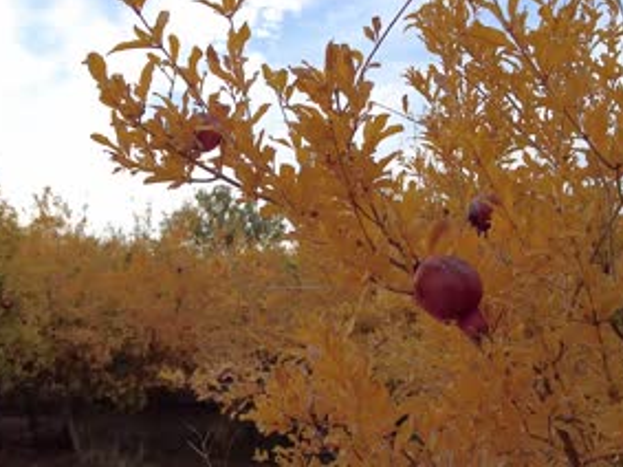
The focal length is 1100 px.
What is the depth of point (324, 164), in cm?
123.6
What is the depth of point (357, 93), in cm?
122.9
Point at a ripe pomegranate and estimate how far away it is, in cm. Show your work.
Pixel: (450, 294)
Edges: (423, 261), (483, 333)
Size in the image = √((483 − 423)² + (333 − 261)²) = 94 px
Actual size ≈ 9.8 cm
Distance = focal length × actual size ÷ size in the image = 1100 × 9.8 ÷ 94 = 114.7 cm
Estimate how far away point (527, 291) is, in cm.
129.4
